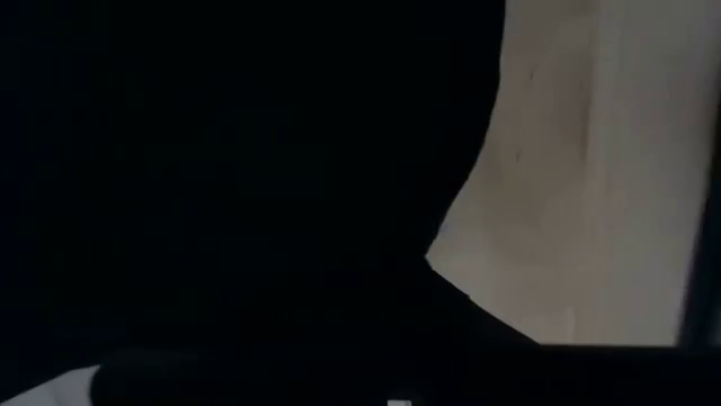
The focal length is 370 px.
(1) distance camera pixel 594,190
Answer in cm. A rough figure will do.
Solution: Approximately 17 cm.
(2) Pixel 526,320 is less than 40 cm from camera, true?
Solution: Yes.
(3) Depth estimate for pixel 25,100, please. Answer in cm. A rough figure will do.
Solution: Approximately 14 cm.
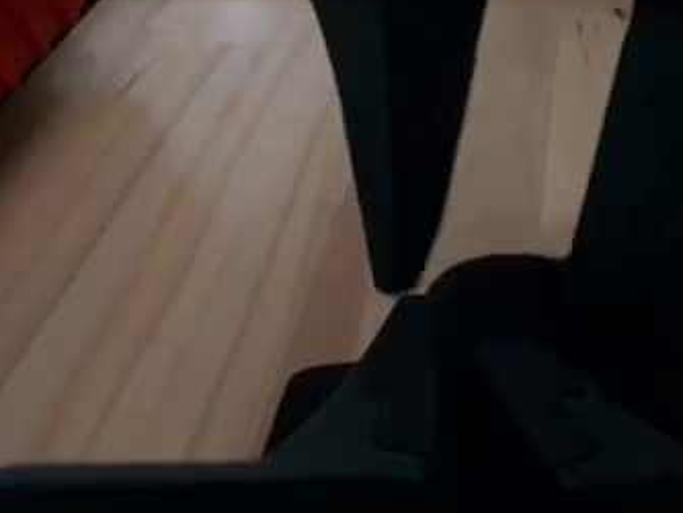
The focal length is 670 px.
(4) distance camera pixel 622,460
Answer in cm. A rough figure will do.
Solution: Approximately 6 cm.
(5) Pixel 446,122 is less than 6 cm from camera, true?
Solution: No.
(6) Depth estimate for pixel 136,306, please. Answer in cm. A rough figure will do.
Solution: Approximately 30 cm.
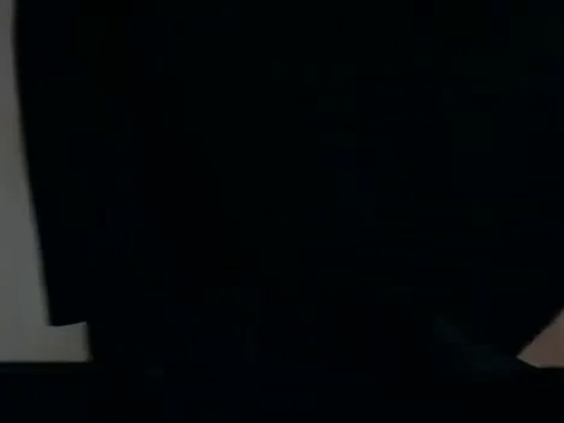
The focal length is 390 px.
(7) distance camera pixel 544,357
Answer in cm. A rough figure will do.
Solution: Approximately 17 cm.
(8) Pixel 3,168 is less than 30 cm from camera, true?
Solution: Yes.
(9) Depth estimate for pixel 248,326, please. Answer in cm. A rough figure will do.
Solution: Approximately 13 cm.
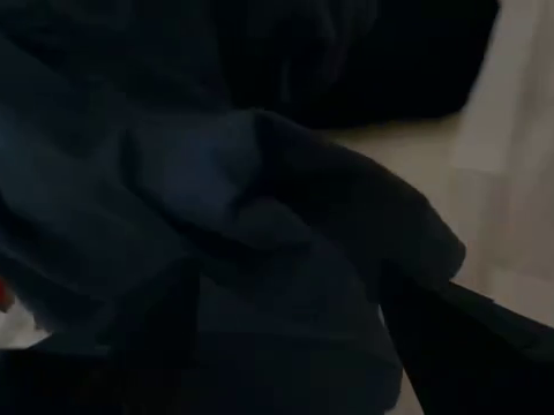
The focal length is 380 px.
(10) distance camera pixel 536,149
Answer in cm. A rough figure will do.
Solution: Approximately 32 cm.
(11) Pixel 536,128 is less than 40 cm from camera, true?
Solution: Yes.
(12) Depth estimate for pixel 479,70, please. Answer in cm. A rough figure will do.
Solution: Approximately 36 cm.
